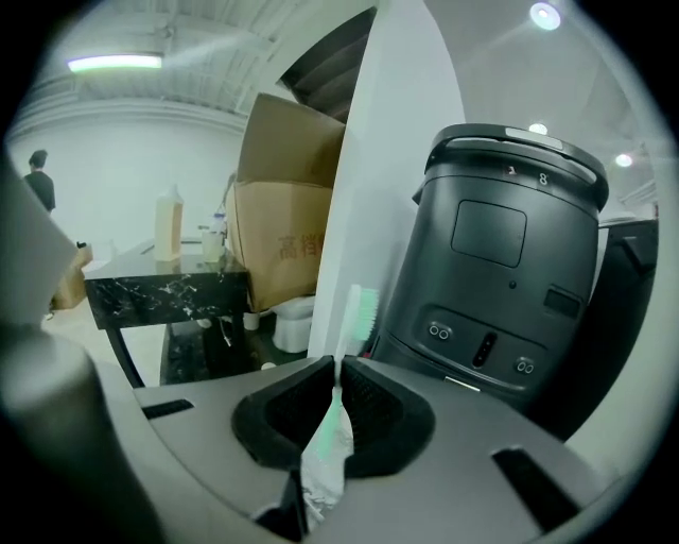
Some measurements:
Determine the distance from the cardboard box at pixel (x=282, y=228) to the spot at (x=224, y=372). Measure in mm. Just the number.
735
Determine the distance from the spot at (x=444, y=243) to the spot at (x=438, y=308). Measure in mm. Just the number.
158
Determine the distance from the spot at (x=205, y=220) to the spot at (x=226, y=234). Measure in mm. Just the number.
2480
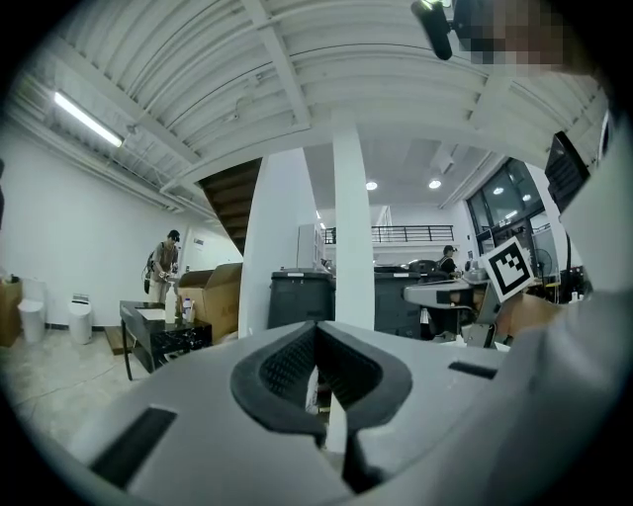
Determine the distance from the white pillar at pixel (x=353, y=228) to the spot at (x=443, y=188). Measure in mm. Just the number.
7243
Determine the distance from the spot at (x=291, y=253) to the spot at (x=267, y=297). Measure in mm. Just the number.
845
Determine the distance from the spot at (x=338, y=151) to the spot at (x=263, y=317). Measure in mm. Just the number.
1679
